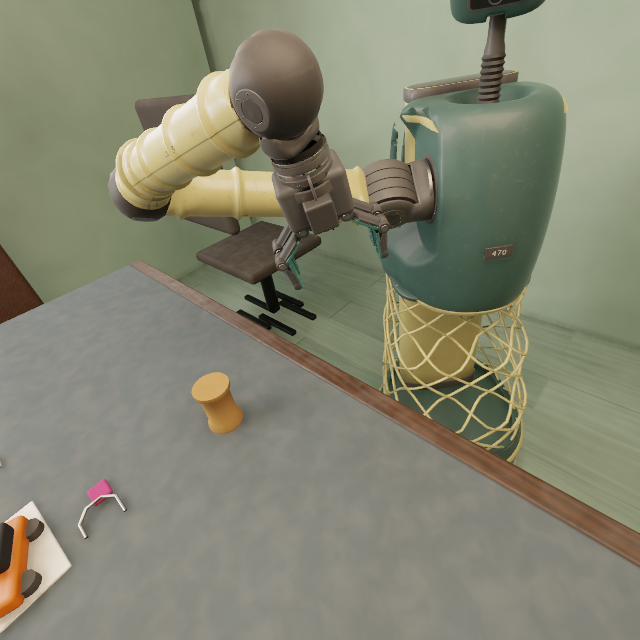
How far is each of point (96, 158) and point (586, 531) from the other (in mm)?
2914

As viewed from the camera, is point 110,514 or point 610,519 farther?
point 110,514

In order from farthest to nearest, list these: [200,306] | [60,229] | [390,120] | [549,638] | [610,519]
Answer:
[60,229]
[390,120]
[200,306]
[610,519]
[549,638]

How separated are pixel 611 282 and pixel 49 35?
319.7cm

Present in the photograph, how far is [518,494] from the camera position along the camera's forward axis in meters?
0.61

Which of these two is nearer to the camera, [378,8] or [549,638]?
[549,638]

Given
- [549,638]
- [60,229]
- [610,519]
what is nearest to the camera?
[549,638]

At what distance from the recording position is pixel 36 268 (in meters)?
2.28

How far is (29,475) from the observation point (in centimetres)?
77.9

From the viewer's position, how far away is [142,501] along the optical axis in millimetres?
694

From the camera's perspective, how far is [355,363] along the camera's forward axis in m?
1.92

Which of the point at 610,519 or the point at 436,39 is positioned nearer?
the point at 610,519

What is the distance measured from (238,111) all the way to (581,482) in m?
1.60

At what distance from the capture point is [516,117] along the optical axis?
65.4cm

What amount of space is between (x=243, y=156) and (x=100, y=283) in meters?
1.38

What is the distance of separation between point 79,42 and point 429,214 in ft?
8.17

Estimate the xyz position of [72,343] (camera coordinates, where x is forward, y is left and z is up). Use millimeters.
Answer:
(1164, 810, -77)

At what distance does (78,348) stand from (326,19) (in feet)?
6.73

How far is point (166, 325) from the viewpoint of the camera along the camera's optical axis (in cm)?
117.1

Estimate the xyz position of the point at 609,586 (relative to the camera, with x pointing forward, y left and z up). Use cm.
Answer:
(49.7, -40.4, -37.2)

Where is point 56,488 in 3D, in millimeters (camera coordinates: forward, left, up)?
(744, 551, -352)

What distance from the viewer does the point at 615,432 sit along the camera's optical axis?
1417 mm

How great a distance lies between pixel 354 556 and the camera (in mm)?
569
